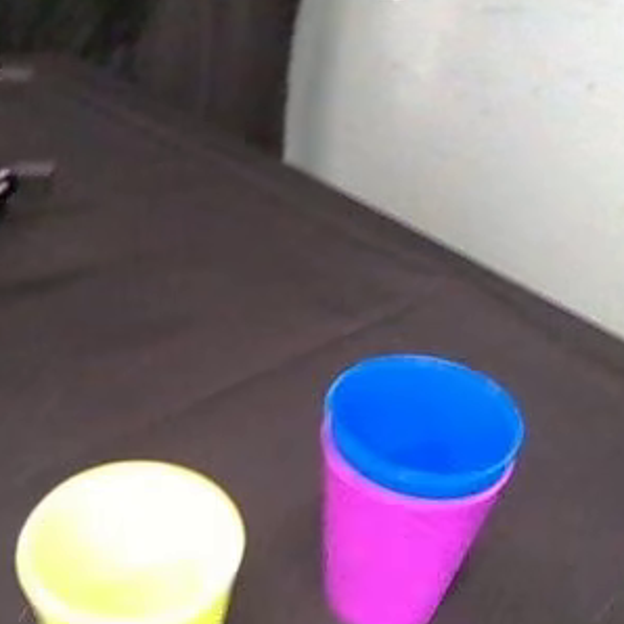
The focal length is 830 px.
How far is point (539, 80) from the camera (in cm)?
74.7
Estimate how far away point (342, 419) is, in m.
0.29
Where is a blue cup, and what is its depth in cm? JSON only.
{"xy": [424, 426], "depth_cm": 30.5}
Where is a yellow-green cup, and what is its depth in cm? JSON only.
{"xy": [130, 551], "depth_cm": 26.3}
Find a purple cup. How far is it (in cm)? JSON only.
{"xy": [396, 549], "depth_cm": 27.2}
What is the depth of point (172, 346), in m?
0.46
